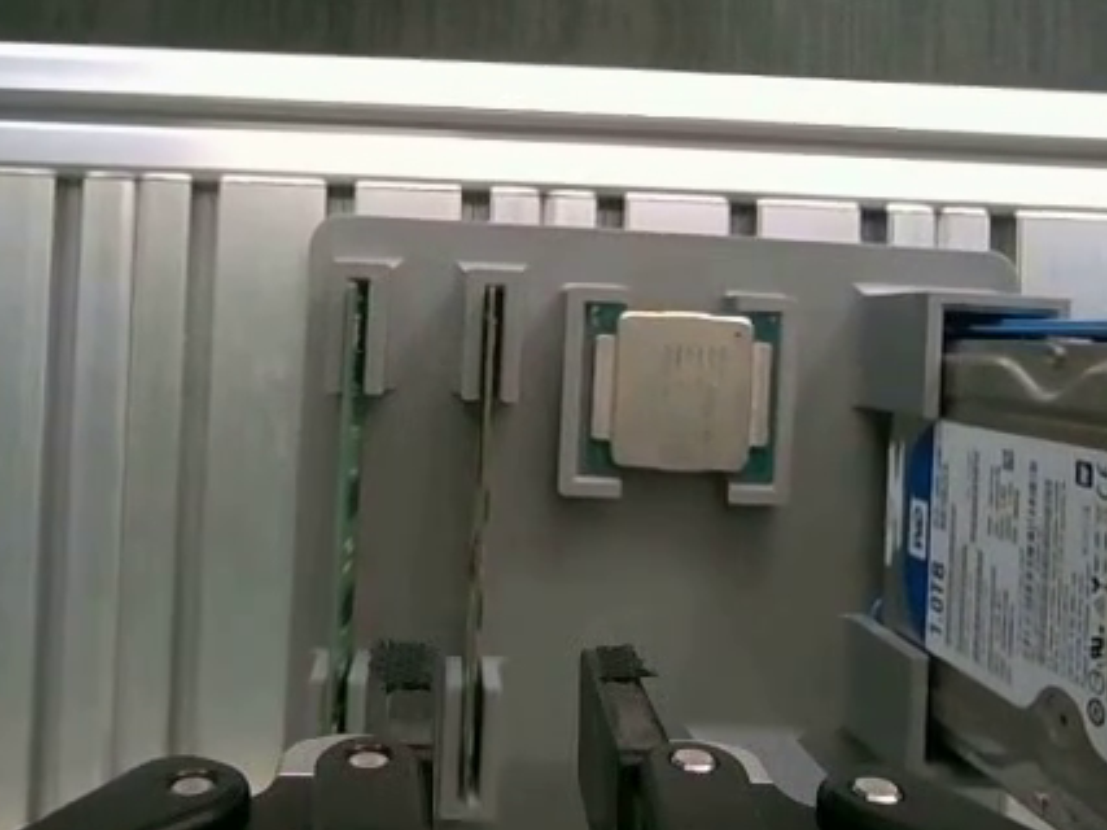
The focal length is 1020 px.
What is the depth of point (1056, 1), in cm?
119.6
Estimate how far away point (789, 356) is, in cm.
28.4
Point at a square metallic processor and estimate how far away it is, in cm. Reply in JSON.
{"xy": [683, 387], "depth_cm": 28.0}
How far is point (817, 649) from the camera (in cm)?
29.3
